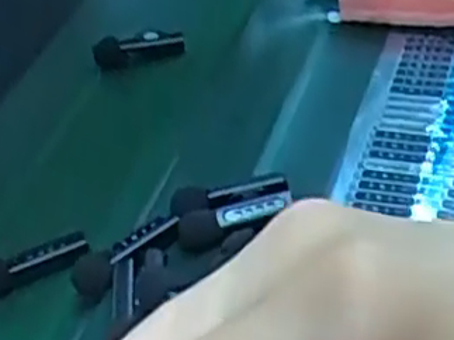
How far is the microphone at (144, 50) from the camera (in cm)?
58.8
